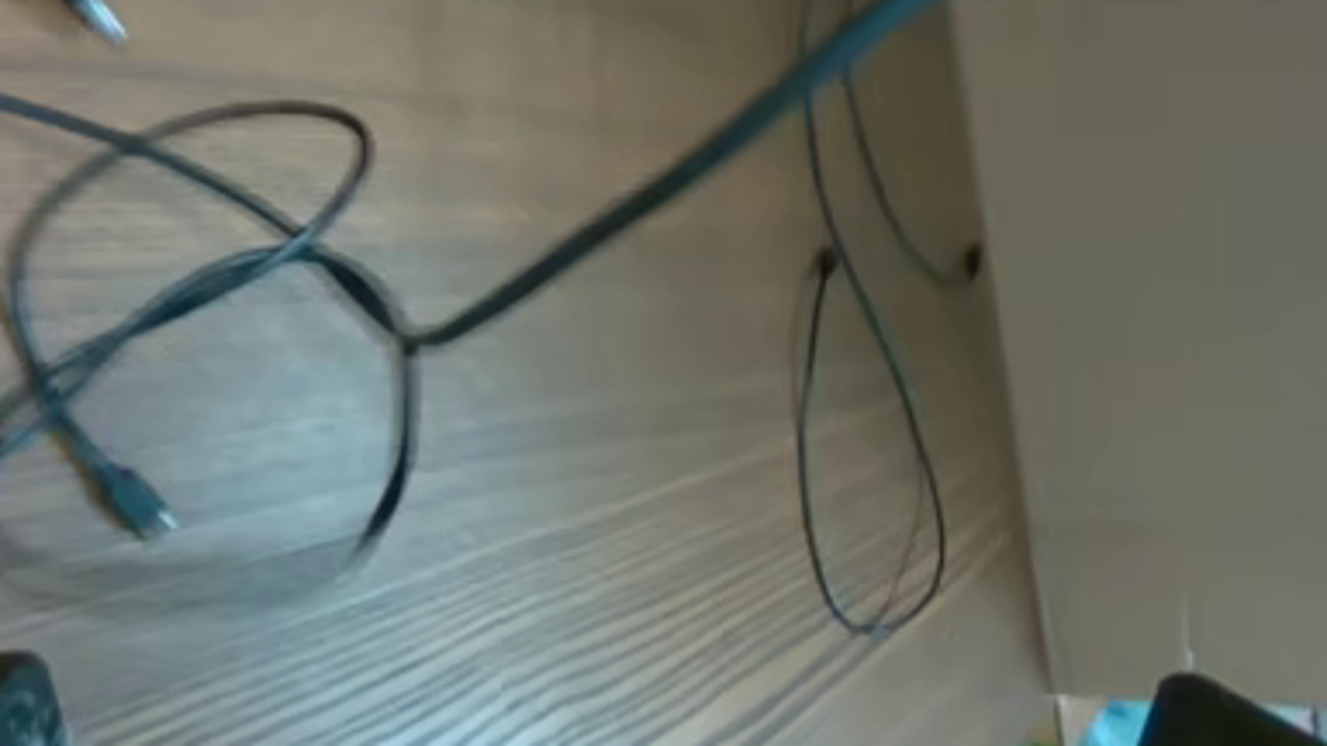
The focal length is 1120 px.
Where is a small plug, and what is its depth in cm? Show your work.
Location: (139, 509)
Edge pixels: (103, 473), (164, 534)
Span in the image = sqrt((164 - 103)**2 + (534 - 473)**2) = 86 px
Real span ~ 2.5 cm
Distance from the camera = focal length * real span / span in the image = 1120 * 2.5 / 86 = 32.6 cm
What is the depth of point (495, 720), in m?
0.42
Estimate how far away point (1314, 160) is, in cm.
76.3
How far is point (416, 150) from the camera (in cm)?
41.6
